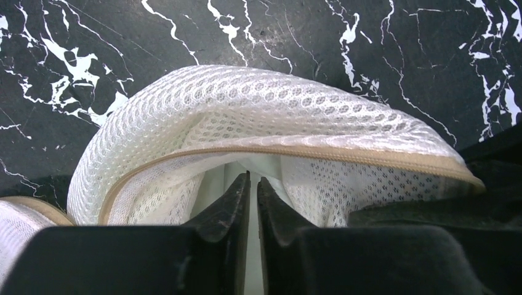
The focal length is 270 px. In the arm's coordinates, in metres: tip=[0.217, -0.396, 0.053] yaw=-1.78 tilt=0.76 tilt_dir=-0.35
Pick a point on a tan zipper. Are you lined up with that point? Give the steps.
Tan zipper: at (441, 166)
Spot straight below the gripper: (247, 169)
Error right in the image ≈ 0.046 m
Error up in the image ≈ 0.024 m
Image right, in the arm's axes = (cos(yaw), sin(yaw)) = (cos(-1.78), sin(-1.78)) = (-0.208, -0.978)
Image up, in the arm's axes = (-sin(yaw), cos(yaw)) = (0.978, -0.208)
Move = error right × image right + error up × image up = 0.046 × (-0.208, -0.978) + 0.024 × (0.978, -0.208) = (0.014, -0.050) m
New position = tip + move = (0.217, -0.396) + (0.014, -0.050) = (0.231, -0.446) m
Length of the move = √(0.014² + (-0.050)²) = 0.052 m
Lined up (within 0.02 m)? 0.052 ≥ 0.02, so no
